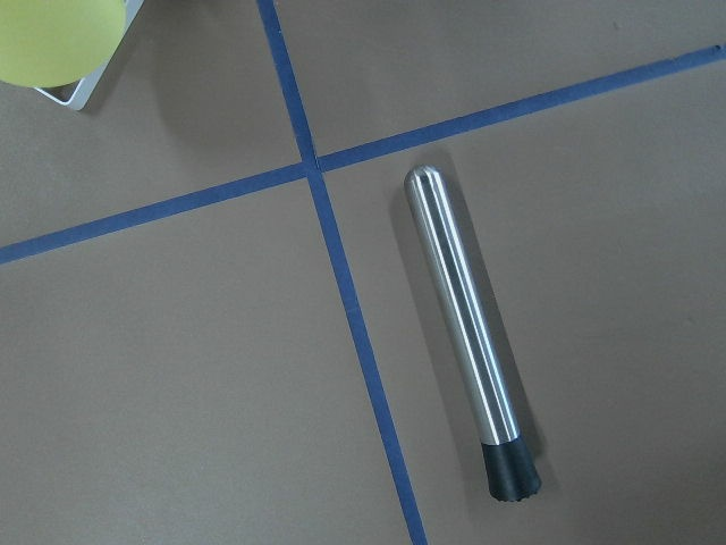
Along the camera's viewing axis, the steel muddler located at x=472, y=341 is 31.9cm out.
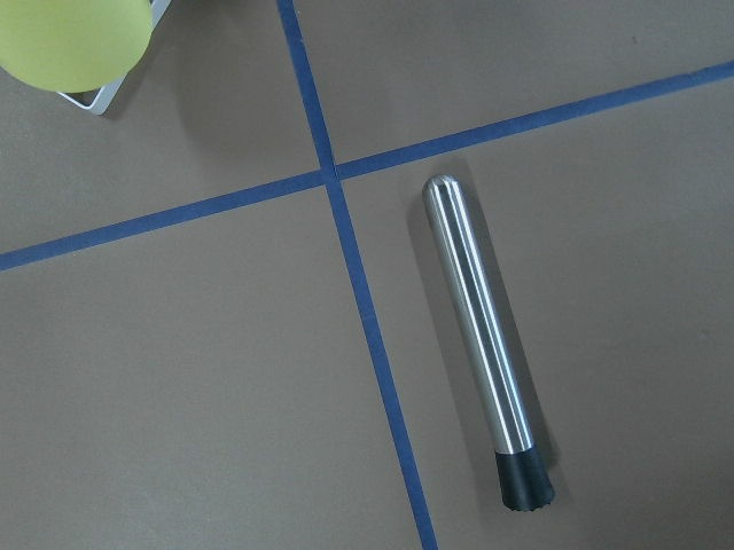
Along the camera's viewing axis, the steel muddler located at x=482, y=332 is 32.3cm out.
